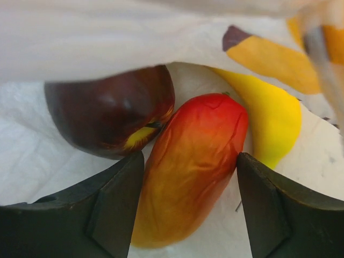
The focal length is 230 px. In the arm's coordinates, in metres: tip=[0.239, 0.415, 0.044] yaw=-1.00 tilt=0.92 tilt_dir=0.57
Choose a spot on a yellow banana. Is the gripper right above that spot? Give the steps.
Yellow banana: pixel (269, 119)
Spot straight below the gripper: (189, 157)
Offset right in the picture ≈ 0.053 m
Offset up in the picture ≈ 0.025 m
Picture right, in the arm's axes = (cos(yaw), sin(yaw)) = (cos(-1.00), sin(-1.00)) = (0.540, -0.841)
Picture up, in the arm's axes = (-sin(yaw), cos(yaw)) = (0.841, 0.540)
Move = offset right * picture right + offset up * picture up = 0.053 * (0.540, -0.841) + 0.025 * (0.841, 0.540) = (0.050, -0.031) m
Target = tip + move = (0.239, 0.415) + (0.050, -0.031) = (0.289, 0.384) m
Length of the move = sqrt(0.050^2 + (-0.031)^2) = 0.059 m
Lined up (within 0.02 m)? 0.059 >= 0.02, so no
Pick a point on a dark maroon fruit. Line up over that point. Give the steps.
Dark maroon fruit: pixel (108, 112)
Spot straight below the gripper: (189, 157)
Offset right in the picture ≈ -0.042 m
Offset up in the picture ≈ 0.026 m
Picture right, in the arm's axes = (cos(yaw), sin(yaw)) = (cos(-1.00), sin(-1.00)) = (0.540, -0.841)
Picture up, in the arm's axes = (-sin(yaw), cos(yaw)) = (0.841, 0.540)
Move = offset right * picture right + offset up * picture up = -0.042 * (0.540, -0.841) + 0.026 * (0.841, 0.540) = (-0.001, 0.049) m
Target = tip + move = (0.239, 0.415) + (-0.001, 0.049) = (0.238, 0.464) m
Length of the move = sqrt((-0.001)^2 + 0.049^2) = 0.049 m
Lined up to begin with (within 0.02 m)? 0.049 >= 0.02, so no
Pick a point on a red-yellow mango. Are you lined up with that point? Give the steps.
Red-yellow mango: pixel (183, 194)
Spot straight below the gripper: (189, 157)
Offset right in the picture ≈ -0.004 m
Offset up in the picture ≈ -0.020 m
Picture right, in the arm's axes = (cos(yaw), sin(yaw)) = (cos(-1.00), sin(-1.00)) = (0.540, -0.841)
Picture up, in the arm's axes = (-sin(yaw), cos(yaw)) = (0.841, 0.540)
Move = offset right * picture right + offset up * picture up = -0.004 * (0.540, -0.841) + (-0.020) * (0.841, 0.540) = (-0.019, -0.007) m
Target = tip + move = (0.239, 0.415) + (-0.019, -0.007) = (0.220, 0.408) m
Length of the move = sqrt((-0.019)^2 + (-0.007)^2) = 0.02025 m
Lined up (within 0.02 m)? 0.02025 >= 0.02, so no
